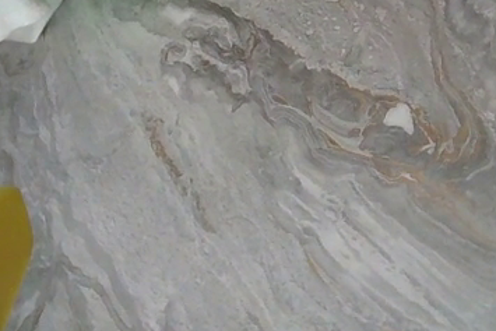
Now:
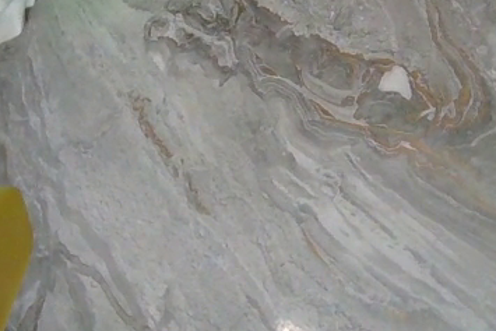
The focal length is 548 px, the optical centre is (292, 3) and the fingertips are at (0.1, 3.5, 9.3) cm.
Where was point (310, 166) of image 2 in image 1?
[315, 192]
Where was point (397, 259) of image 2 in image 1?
[393, 281]
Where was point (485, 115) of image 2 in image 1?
[480, 152]
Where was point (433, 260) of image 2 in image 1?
[427, 284]
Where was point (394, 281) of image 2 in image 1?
[390, 302]
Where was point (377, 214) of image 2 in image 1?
[377, 239]
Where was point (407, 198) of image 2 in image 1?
[405, 225]
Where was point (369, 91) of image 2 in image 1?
[374, 124]
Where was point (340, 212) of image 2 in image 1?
[341, 236]
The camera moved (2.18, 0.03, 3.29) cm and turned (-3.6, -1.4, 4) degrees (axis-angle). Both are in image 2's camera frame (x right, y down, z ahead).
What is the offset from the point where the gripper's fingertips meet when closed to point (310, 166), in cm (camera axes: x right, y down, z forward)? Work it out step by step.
In image 1: (315, 192)
Lens distortion: small
Without the rotation = (315, 192) rotated by (3.6, 1.4, -4) degrees = (340, 152)
Parallax in x = 340 - 310 = 30 px
Pixels from centre = 340 - 292 = 48 px
Depth = (focal length * move right - pixels from centre * move ahead) / parallax = (548 * 2.18 - 48 * 3.29) / 30 = (1194.64 - 157.92) / 30 = 1036.72 / 30 = 34.6 cm
Right of the camera = (x - centre x) * depth / focal length = (310 - 292) * 34.6 / 548 = 1.1 cm
Down from the camera = (y - centre y) * depth / focal length = (166 - 3) * 34.6 / 548 = 10.3 cm
Offset = (right, down, depth) - fingertips = (1.1, 10.3, 34.6) - (0.1, 3.5, 9.3) = (1.0, 6.8, 25.3) cm
Is that point where the fingertips would close? no
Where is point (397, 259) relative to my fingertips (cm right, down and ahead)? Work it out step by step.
In image 1: (393, 281)
Lens distortion: small, but the shift is too small to rely on once the turn is undone
Depth by eye ≈ 30.2 cm
Right of the camera = (x - centre x) * depth / focal length = (397 - 292) * 30.2 / 548 = 5.8 cm
Down from the camera = (y - centre y) * depth / focal length = (259 - 3) * 30.2 / 548 = 14.1 cm
Offset = (right, down, depth) - fingertips = (5.8, 14.1, 30.2) - (0.1, 3.5, 9.3) = (5.7, 10.6, 20.9) cm
Is that point where the fingertips would close? no
